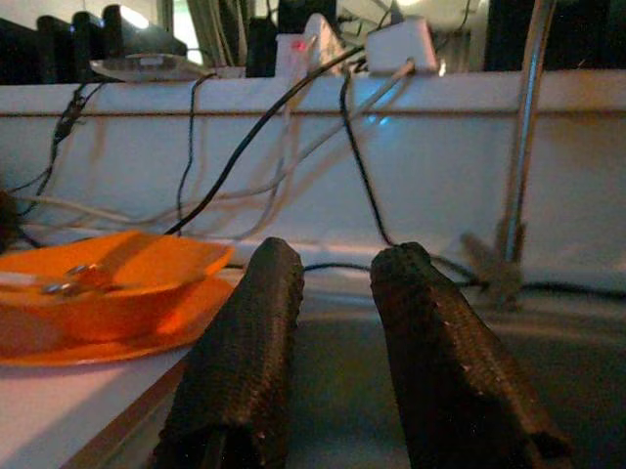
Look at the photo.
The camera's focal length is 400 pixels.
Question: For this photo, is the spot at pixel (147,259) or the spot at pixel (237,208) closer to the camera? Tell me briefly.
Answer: I'd say the spot at pixel (147,259).

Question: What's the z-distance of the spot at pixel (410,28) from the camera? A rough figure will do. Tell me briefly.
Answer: Somewhere near 38 centimeters.

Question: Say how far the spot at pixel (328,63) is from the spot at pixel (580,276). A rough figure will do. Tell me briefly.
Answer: Just about 37 centimeters.

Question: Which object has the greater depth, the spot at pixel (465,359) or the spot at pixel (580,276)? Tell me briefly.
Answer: It would be the spot at pixel (580,276).

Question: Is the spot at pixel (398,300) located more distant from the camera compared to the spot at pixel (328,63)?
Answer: no

